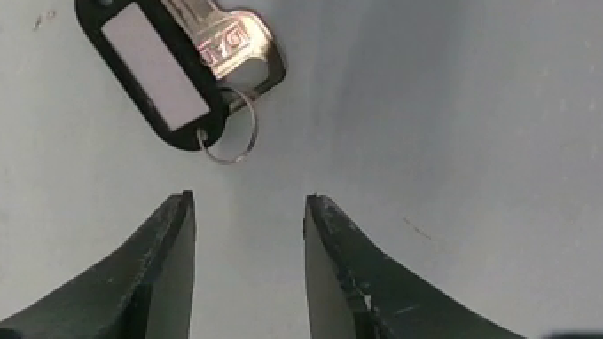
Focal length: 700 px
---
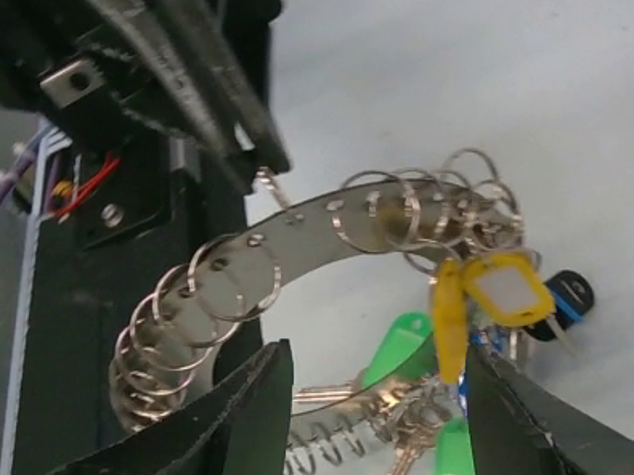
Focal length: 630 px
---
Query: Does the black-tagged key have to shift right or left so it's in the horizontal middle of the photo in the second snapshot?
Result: left
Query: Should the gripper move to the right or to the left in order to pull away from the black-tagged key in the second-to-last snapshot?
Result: right
